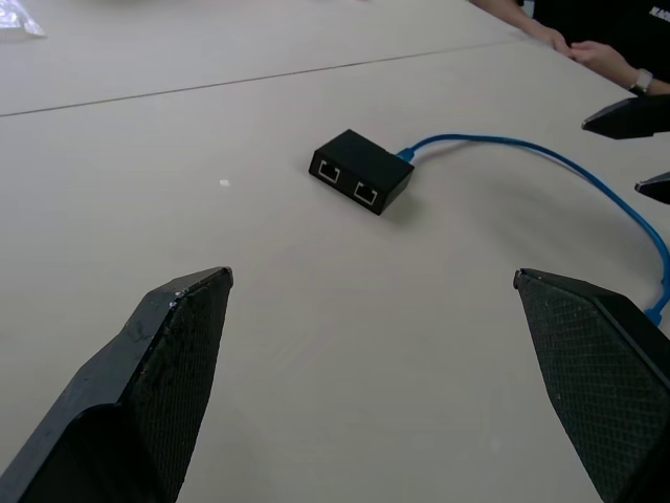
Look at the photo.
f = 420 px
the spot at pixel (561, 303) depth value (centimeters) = 8.0
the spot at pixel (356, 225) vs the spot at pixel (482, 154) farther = spot at pixel (482, 154)
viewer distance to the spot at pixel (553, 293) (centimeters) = 8.3
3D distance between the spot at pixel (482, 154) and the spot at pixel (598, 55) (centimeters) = 62.1
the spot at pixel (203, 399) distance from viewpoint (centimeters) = 8.1
